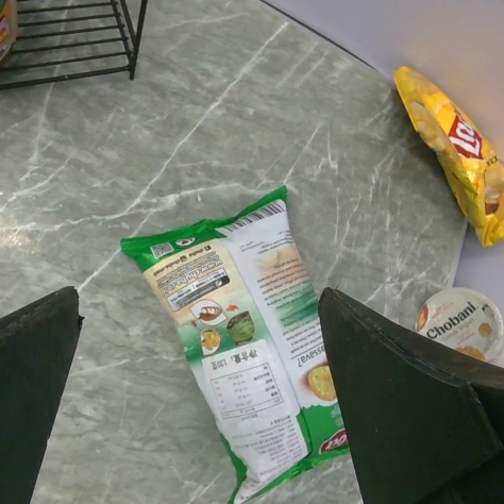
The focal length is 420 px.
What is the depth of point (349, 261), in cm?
49.8
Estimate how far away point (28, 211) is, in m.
0.404
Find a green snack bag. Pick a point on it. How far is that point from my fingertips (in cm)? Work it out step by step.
Where the fingertips would meet: at (198, 298), depth ~ 14.9 cm
Green snack bag: at (237, 334), depth ~ 36.2 cm
Ahead = object depth - fingertip depth = 36.2 - 14.9 = 21.3 cm
Right of the fingertips ~ 2.6 cm
Down from the fingertips ~ 5.8 cm
Distance = sqrt(ahead**2 + right**2 + down**2) = sqrt(21.3**2 + 2.6**2 + 5.8**2) = 22.2 cm
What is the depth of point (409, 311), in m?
0.515
